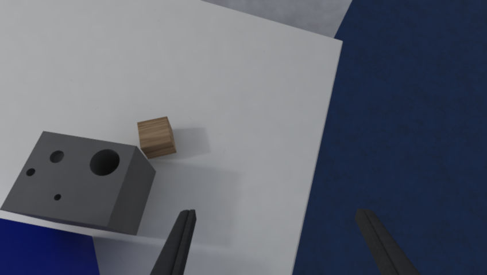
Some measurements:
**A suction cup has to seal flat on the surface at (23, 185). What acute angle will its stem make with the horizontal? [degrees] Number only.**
90

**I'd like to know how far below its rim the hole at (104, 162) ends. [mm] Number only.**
41

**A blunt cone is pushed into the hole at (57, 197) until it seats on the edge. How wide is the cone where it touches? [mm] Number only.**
5

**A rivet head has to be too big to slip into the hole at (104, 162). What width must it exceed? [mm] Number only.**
25

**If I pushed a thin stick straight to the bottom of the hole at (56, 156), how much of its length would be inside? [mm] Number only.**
6

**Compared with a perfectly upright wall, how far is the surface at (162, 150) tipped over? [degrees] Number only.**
0

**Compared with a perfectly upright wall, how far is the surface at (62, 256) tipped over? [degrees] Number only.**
0

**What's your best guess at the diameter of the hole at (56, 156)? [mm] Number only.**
12

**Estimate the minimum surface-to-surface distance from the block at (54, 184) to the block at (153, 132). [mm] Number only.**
13

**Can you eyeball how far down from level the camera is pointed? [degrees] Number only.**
64

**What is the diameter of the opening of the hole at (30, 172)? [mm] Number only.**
7

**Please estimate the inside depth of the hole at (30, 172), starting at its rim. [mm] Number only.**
6

